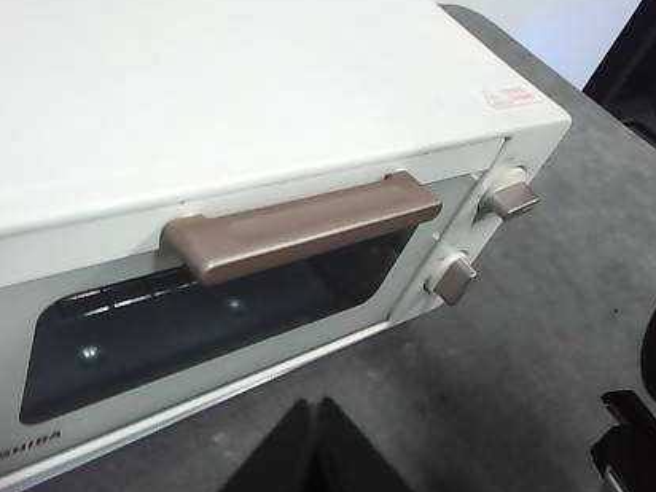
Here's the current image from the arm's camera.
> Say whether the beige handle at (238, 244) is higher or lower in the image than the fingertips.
higher
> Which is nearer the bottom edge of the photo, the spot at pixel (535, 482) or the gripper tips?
the spot at pixel (535, 482)
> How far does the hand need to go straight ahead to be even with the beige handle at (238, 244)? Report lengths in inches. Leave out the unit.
5.8
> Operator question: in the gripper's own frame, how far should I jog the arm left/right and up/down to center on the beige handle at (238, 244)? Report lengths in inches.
1.2 to the left and 0.9 down
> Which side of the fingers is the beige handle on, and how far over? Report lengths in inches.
1.2 to the left
